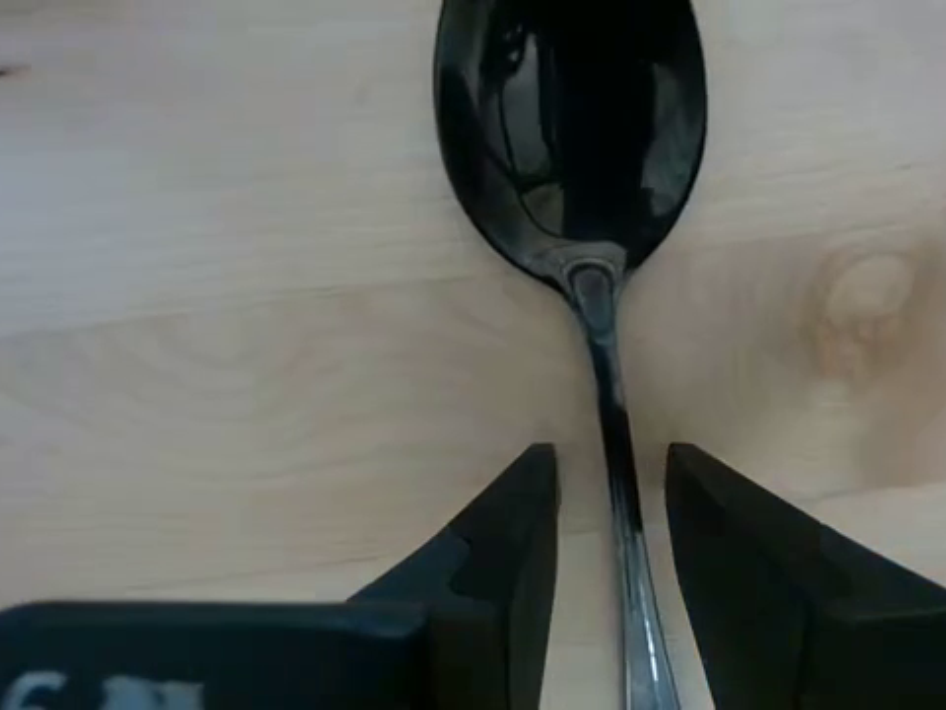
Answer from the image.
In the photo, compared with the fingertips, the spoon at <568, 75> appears higher.
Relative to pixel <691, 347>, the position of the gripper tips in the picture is lower.
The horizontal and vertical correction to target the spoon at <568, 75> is 0.6cm left and 6.3cm up.
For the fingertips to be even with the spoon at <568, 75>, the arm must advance 1.1cm.
